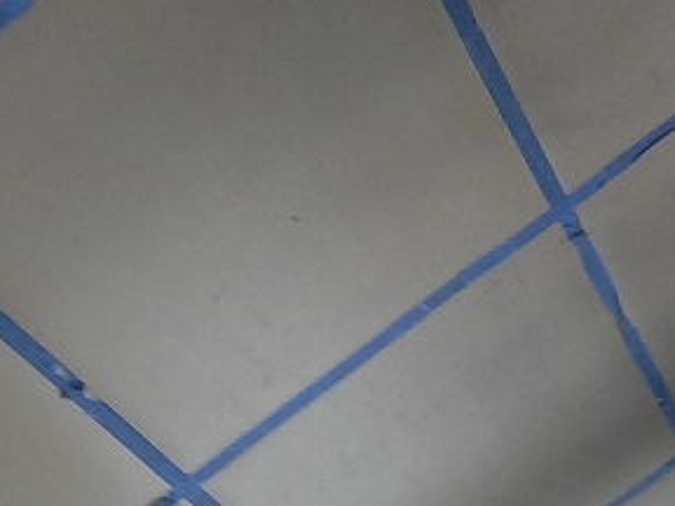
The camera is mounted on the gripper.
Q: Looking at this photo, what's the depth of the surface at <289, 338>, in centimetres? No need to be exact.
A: ~53 cm
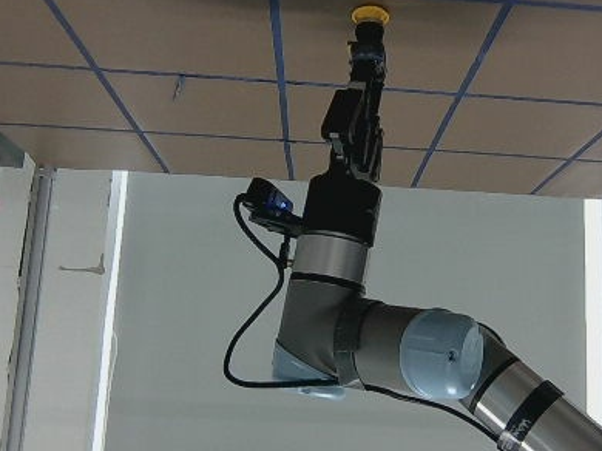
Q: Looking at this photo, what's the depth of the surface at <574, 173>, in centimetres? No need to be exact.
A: ~127 cm
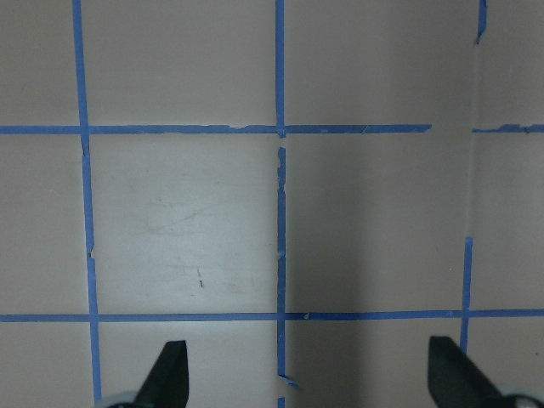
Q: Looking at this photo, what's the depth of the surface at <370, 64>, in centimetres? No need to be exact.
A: ~48 cm
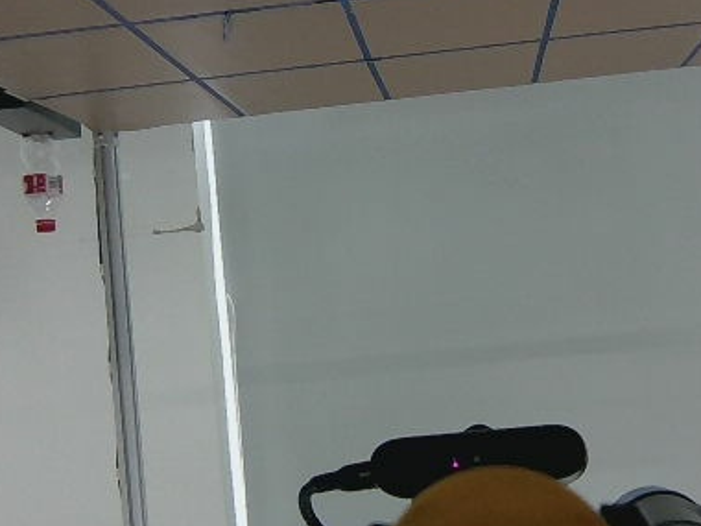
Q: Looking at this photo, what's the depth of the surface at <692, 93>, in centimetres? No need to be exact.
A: ~246 cm
